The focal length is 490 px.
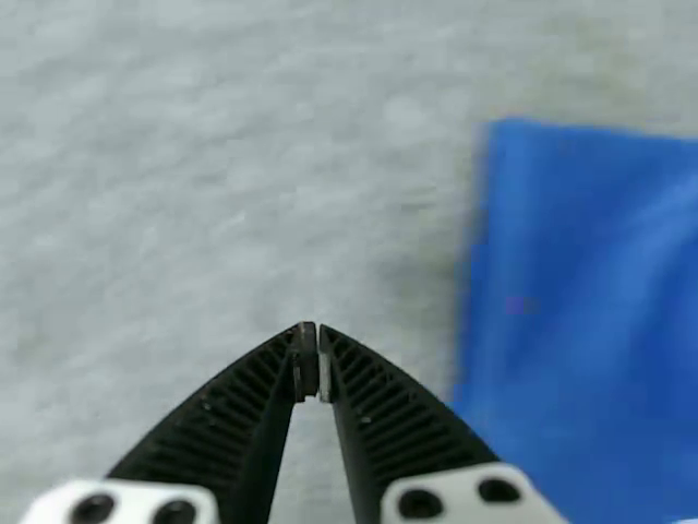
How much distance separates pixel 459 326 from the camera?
20.3 cm

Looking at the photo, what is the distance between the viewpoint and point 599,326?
0.211 m

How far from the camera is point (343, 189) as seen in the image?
19.7 centimetres

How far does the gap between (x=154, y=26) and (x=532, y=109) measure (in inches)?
6.08

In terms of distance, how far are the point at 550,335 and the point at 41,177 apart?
20.8 centimetres

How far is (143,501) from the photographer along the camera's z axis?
72 mm

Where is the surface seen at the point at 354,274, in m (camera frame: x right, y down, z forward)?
(0.008, 0.007, 0.197)

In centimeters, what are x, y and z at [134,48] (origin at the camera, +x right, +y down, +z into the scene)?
(-7.6, -7.9, 18.9)

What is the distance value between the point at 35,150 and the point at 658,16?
260 millimetres

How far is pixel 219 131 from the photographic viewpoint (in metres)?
0.192

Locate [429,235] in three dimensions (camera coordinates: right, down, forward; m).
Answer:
(0.038, -0.009, 0.201)

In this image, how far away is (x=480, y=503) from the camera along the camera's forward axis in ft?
0.236

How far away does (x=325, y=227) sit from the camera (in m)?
0.196

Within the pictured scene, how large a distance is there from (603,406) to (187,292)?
179 millimetres

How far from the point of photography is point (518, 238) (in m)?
0.207

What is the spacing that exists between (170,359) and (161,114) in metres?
0.093

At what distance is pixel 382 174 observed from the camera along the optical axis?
199 mm

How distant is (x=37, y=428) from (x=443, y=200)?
176mm
